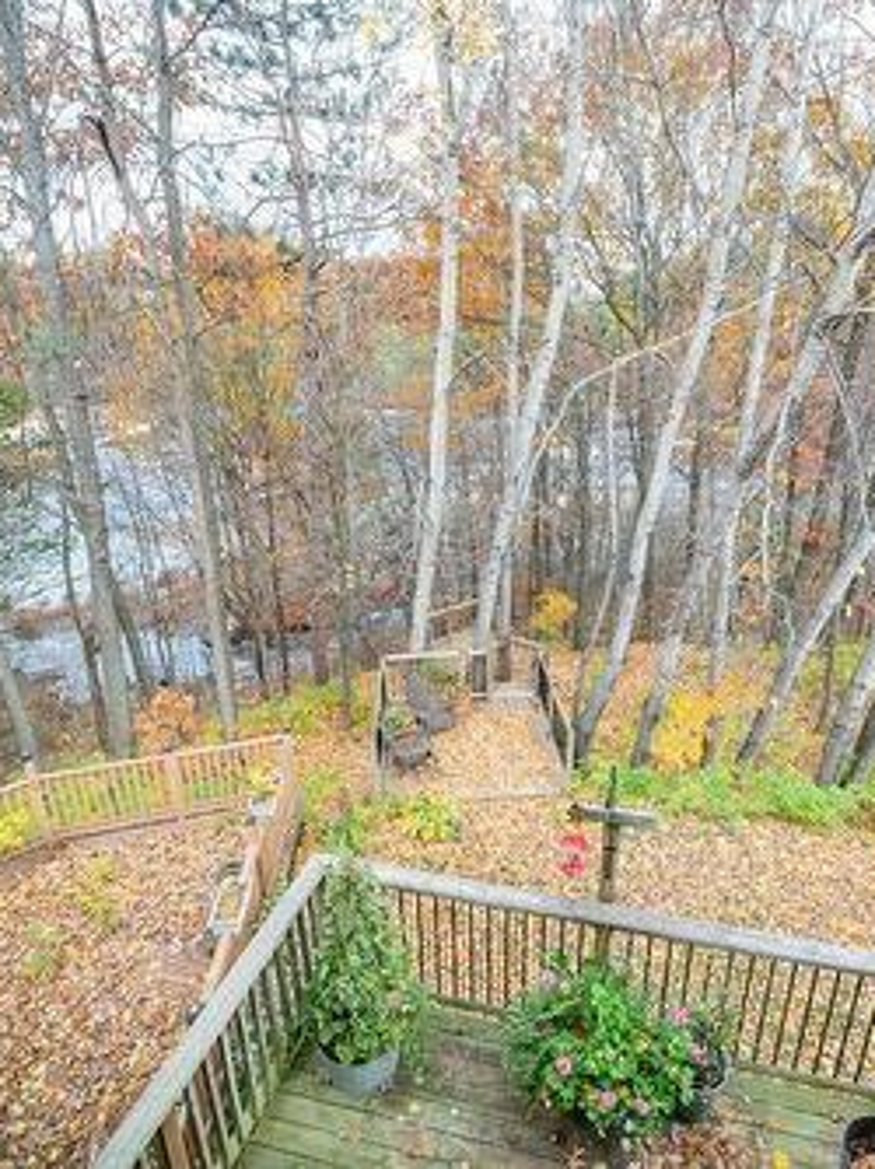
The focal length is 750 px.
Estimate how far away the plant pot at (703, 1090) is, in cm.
320.9
